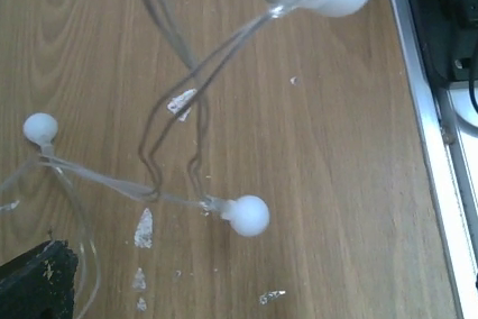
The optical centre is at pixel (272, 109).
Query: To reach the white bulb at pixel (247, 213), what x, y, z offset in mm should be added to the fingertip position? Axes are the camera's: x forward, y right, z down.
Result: (111, -12, 15)
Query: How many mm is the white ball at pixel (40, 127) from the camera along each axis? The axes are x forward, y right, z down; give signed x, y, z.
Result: (229, -121, 10)
